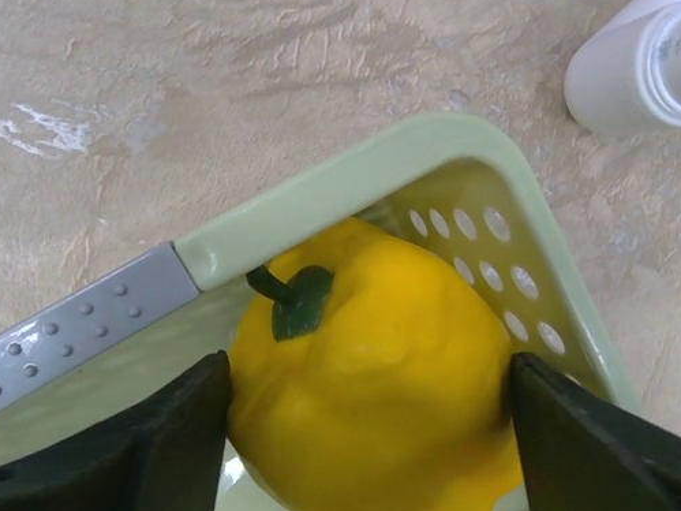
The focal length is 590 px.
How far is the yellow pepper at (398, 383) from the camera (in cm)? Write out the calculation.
Physical size ≈ 6.2 cm
Opposite edges: (234, 398), (505, 374)
Apparent size = sqrt((505 - 234)^2 + (398 - 374)^2) = 272 px
Depth = focal length * physical size / apparent size = 590 * 6.2 / 272 = 13.4 cm
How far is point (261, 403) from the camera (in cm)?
12.9
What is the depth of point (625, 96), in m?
0.166
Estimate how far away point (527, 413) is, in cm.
13.2
